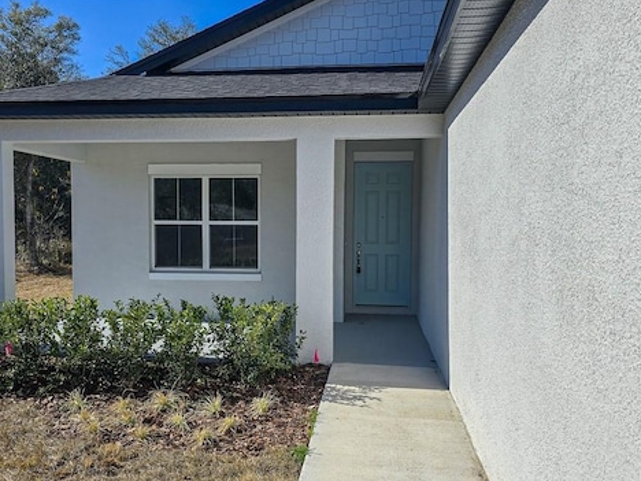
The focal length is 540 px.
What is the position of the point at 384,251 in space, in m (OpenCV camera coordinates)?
(1.18, 0.20, 10.08)

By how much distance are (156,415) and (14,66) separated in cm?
1750

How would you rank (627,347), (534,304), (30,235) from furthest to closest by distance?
1. (30,235)
2. (534,304)
3. (627,347)

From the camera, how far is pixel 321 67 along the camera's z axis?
936 cm

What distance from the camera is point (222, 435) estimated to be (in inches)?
185

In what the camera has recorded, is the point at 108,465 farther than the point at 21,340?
No

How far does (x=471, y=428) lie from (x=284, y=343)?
8.15 ft

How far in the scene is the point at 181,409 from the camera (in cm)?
522

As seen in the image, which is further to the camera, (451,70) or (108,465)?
(451,70)

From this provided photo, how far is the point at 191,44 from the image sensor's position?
9.45 meters

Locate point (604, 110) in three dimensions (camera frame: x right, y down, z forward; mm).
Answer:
(1095, -503, 2145)

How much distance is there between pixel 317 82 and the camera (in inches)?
300

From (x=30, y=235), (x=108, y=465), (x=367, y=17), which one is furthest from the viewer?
(x=30, y=235)

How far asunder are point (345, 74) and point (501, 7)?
5221 millimetres

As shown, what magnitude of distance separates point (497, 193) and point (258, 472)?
271 cm

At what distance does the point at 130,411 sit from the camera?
512cm

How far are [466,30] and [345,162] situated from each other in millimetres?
6048

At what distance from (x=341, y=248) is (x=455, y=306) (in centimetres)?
400

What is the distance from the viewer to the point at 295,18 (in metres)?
9.67

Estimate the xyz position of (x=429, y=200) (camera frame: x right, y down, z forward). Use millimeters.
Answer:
(1584, -581, 7958)

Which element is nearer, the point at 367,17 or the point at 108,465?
the point at 108,465

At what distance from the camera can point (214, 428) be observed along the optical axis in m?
4.85

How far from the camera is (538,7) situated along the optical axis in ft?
9.69
